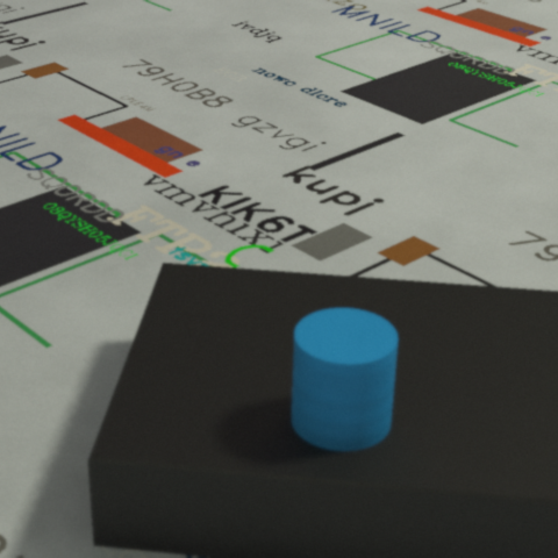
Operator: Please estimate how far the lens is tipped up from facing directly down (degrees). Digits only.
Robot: 60
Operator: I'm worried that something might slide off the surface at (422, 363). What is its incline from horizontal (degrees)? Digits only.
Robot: 0
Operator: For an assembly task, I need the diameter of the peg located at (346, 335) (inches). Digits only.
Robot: 0.7
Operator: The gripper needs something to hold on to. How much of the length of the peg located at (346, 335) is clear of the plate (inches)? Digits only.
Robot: 0.7
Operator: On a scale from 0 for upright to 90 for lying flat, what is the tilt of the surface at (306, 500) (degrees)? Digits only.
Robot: 0
